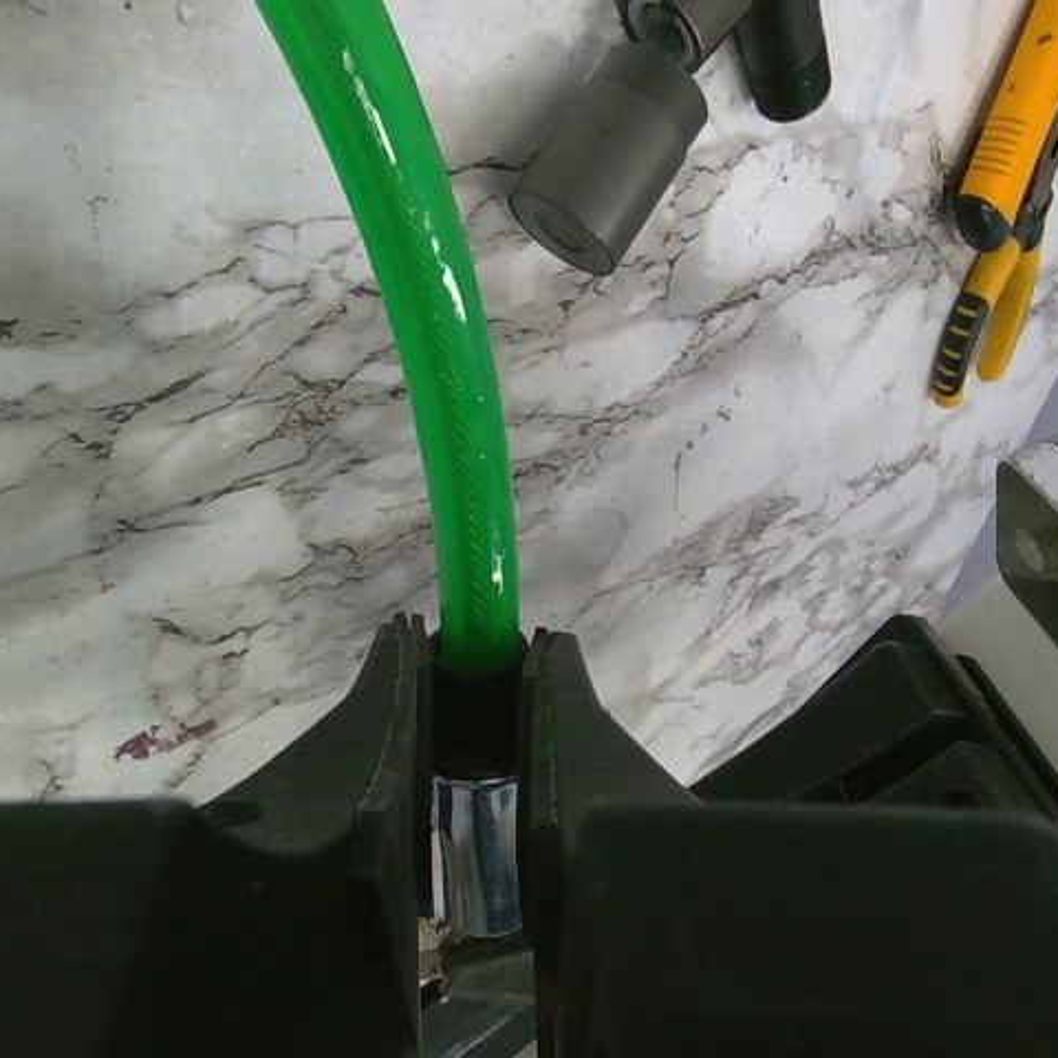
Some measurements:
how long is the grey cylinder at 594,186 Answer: The length of the grey cylinder at 594,186 is about 44 millimetres.
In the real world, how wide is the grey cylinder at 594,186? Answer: The width of the grey cylinder at 594,186 is 27 millimetres.
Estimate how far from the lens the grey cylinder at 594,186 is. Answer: The grey cylinder at 594,186 sits 174 millimetres from the camera.
